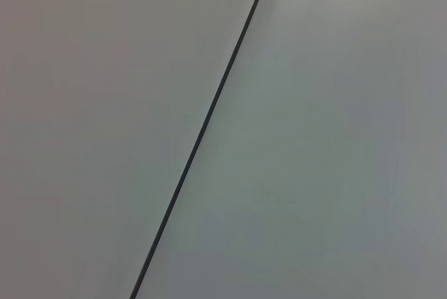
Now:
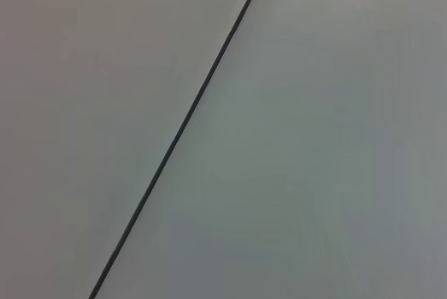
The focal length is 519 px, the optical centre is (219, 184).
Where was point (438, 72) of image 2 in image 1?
[431, 87]
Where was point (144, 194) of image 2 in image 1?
[158, 230]
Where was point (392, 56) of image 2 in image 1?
[385, 76]
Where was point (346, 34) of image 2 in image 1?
[339, 58]
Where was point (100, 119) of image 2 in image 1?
[110, 163]
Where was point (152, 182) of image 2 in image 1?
[164, 218]
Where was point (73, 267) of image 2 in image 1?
out of view
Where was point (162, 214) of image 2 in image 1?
[177, 248]
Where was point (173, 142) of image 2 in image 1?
[182, 177]
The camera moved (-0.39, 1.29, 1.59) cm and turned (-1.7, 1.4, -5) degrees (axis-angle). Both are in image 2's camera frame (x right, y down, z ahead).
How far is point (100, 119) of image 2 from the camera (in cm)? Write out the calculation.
Match in image 1: (110, 163)
Lens distortion: small
With the camera's turn undone = (110, 163) rotated by (1.7, -1.4, 5) degrees = (99, 137)
Parallax in y = 137 - 119 = 18 px
Pixels from centre = 137 - 184 = -47 px
Depth = (focal length * move down - pixels from centre * move ahead) / parallax = (519 * 1.29 - (-47) * 1.59) / 18 = (669.51 - (-74.73)) / 18 = 744.24 / 18 = 41.3 cm
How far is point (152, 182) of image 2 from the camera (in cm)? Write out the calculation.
Match in image 1: (164, 218)
Lens distortion: small
With the camera's turn undone = (164, 218) rotated by (1.7, -1.4, 5) degrees = (149, 197)
Parallax in y = 197 - 182 = 15 px
Pixels from centre = 197 - 184 = 13 px
Depth = (focal length * move down - pixels from centre * move ahead) / parallax = (519 * 1.29 - 13 * 1.59) / 15 = (669.51 - 20.67) / 15 = 648.84 / 15 = 43.3 cm
